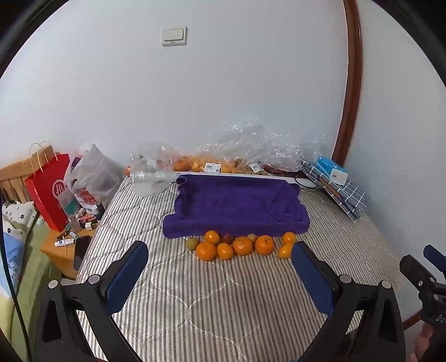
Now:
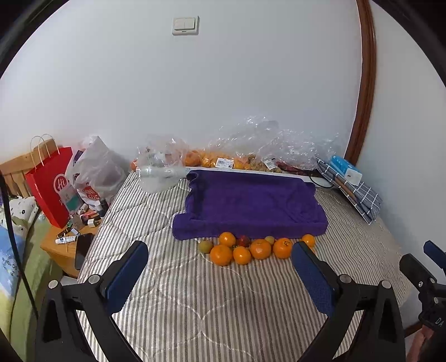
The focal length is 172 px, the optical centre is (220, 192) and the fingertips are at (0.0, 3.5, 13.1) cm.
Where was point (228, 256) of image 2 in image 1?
[212, 252]
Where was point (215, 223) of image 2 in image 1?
[203, 223]
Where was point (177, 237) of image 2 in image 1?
[167, 236]
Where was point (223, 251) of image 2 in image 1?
[207, 248]
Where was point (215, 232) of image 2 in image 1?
[202, 231]
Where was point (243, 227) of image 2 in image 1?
[229, 227]
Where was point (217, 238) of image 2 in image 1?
[203, 236]
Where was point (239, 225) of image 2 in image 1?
[225, 225]
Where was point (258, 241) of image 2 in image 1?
[240, 238]
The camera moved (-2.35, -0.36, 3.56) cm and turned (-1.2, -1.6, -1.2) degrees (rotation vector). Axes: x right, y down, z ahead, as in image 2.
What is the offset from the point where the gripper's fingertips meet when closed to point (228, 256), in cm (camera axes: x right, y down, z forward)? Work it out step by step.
Same point in image 1: (212, 252)
Lens distortion: too large to triangulate
Depth by eye: about 29.0 cm
Right of the camera: about 1.4 cm
Down from the camera: about 11.3 cm
From the fingertips = (right, down, depth) - fingertips = (1.4, 11.3, 29.0) - (0.0, 3.5, 13.1) = (1.4, 7.8, 15.9) cm
Between the fingers? no
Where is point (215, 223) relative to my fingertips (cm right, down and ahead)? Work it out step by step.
Same point in image 1: (203, 223)
Lens distortion: small
Corrected for the turn = (203, 223) rotated by (1.2, 1.6, 1.2) degrees = (207, 219)
Disparity in x = 207 - 215 = -8 px, too small to triangulate
Depth by eye: about 33.5 cm
Right of the camera = (x - centre x) * depth / focal length = (215 - 220) * 33.5 / 172 = -1.0 cm
Down from the camera = (y - centre y) * depth / focal length = (223 - 192) * 33.5 / 172 = 6.0 cm
From the fingertips = (right, down, depth) - fingertips = (-1.0, 6.0, 33.5) - (0.0, 3.5, 13.1) = (-1.0, 2.5, 20.4) cm
Between the fingers? no
